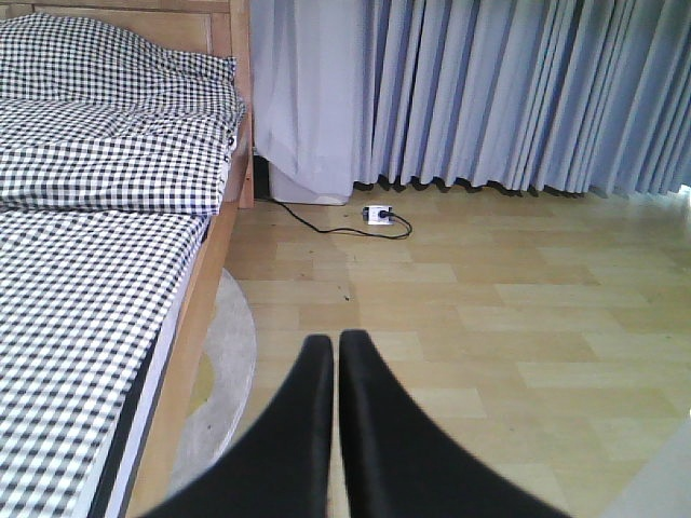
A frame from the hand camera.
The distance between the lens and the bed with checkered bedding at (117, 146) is 1154 millimeters.
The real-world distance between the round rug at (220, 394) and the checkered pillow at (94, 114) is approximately 763 millimeters.
